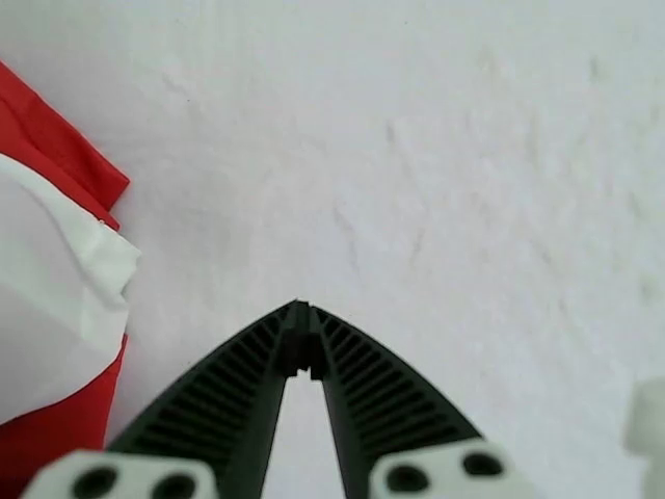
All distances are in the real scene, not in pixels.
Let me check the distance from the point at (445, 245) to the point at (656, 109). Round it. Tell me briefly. Somewhere around 4 inches.
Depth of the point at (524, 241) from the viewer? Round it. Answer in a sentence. That's 7 inches.
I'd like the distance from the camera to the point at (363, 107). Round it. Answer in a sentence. It's 7 inches away.
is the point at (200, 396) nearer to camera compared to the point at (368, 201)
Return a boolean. true
